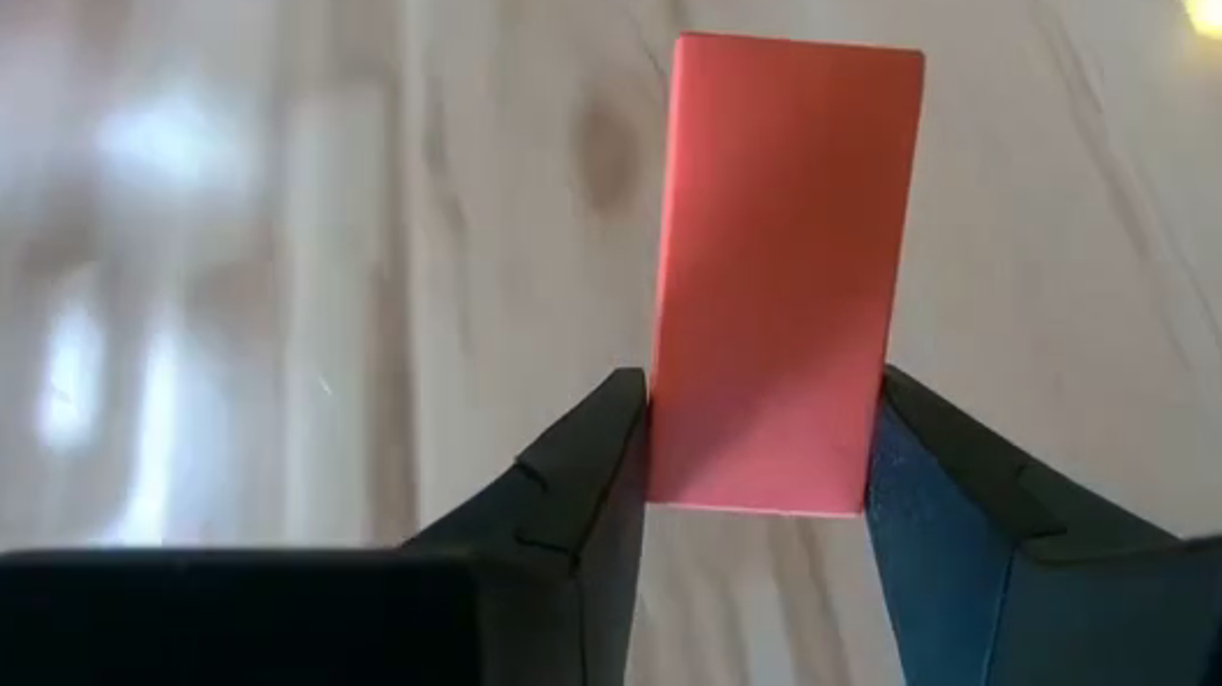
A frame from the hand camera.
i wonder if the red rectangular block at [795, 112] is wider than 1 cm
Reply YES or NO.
YES
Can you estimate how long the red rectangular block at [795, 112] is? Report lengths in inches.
2.2 in
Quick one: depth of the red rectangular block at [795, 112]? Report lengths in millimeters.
86 mm
